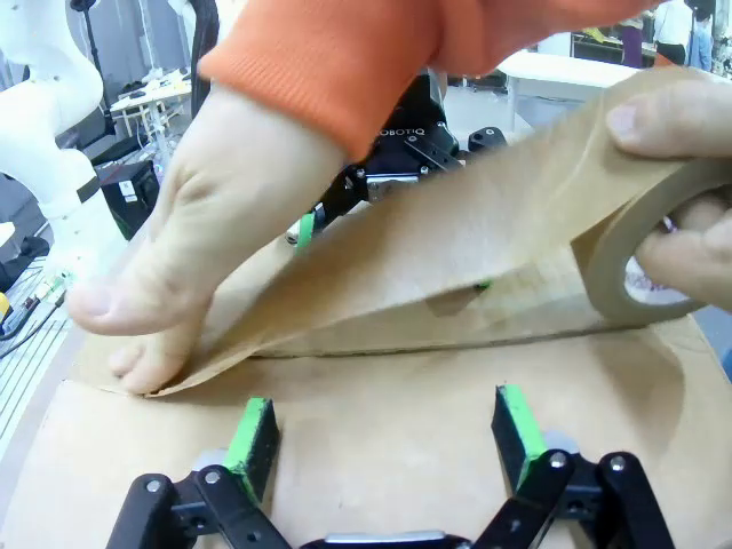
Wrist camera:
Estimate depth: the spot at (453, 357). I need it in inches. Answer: 11.8 in.
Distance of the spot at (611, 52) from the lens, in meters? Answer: 4.348 m.
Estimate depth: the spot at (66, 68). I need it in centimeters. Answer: 47.2 cm.
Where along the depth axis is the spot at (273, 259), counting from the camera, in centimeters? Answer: 41.7 cm.
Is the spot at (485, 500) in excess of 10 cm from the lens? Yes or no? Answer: Yes.
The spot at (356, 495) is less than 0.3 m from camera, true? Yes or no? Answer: Yes.
